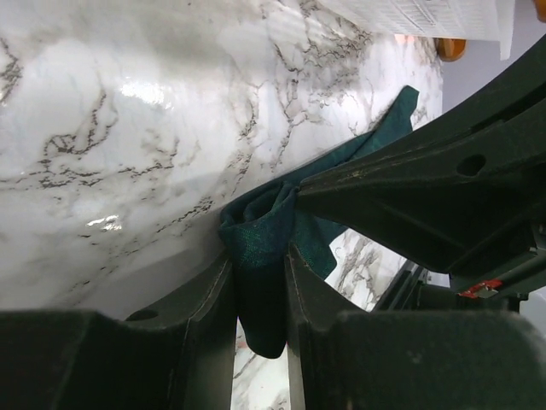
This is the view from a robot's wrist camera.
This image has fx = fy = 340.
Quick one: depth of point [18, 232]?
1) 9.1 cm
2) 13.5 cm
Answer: 1
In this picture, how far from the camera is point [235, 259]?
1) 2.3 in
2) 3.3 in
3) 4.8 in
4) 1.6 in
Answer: 3
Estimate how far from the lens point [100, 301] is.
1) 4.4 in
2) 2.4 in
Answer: 1
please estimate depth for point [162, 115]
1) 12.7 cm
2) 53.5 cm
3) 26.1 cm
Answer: 1
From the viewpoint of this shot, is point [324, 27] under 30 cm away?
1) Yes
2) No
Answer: 1
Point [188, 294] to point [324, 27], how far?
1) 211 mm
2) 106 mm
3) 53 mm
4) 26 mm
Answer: 1
